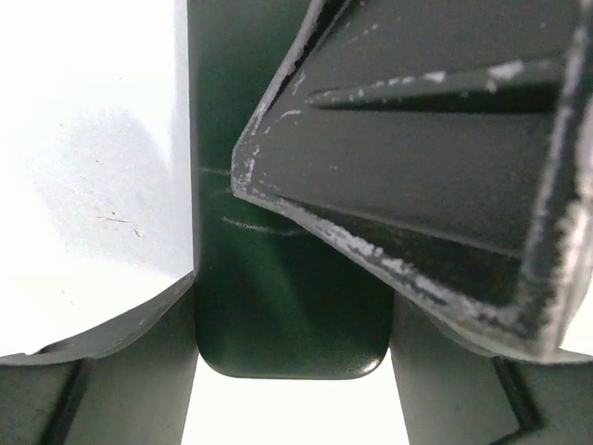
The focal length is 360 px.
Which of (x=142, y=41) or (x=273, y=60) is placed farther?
(x=142, y=41)

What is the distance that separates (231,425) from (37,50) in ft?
0.56

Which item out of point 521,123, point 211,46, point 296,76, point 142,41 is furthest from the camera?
point 142,41

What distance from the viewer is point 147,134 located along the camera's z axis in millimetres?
140

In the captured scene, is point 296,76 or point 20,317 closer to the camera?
point 296,76

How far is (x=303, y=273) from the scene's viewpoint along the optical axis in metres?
0.12

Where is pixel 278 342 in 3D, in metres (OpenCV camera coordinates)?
(-0.007, 0.041, 0.127)

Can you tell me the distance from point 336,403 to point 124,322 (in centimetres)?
11.7

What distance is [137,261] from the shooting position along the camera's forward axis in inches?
5.82

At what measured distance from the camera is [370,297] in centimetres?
12.4

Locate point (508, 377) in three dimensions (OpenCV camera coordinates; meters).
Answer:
(0.035, 0.026, 0.060)

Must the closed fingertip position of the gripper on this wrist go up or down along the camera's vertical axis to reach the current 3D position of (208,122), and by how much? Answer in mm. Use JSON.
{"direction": "up", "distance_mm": 50}

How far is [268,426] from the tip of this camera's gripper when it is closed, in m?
0.08

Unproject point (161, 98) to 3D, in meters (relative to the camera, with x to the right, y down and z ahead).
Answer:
(-0.053, -0.049, 0.138)

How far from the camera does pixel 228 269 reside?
0.12m

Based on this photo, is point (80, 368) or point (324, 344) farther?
point (324, 344)

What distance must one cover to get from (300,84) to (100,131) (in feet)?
0.34

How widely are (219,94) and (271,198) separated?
53 mm

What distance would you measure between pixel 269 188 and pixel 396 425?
0.15 m

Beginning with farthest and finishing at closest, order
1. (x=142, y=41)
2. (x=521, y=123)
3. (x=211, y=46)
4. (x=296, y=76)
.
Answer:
1. (x=142, y=41)
2. (x=211, y=46)
3. (x=296, y=76)
4. (x=521, y=123)

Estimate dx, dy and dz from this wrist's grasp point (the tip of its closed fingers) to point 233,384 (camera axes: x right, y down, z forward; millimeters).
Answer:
(-28, 54, 13)

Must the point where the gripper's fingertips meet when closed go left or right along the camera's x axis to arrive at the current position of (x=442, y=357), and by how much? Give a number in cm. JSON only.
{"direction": "right", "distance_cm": 3.7}

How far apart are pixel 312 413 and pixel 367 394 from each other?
0.090ft

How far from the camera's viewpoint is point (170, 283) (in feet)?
0.49

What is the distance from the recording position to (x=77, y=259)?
0.475 feet

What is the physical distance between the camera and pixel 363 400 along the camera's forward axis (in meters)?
0.17

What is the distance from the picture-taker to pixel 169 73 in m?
0.14
